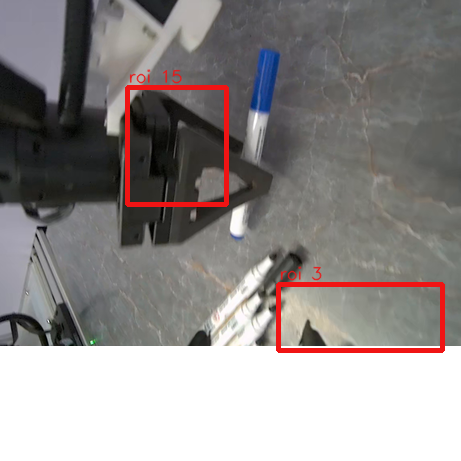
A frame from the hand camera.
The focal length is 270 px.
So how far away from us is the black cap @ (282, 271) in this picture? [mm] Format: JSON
{"answer_mm": 207}
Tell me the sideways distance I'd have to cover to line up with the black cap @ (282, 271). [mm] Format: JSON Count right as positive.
{"right_mm": 22}
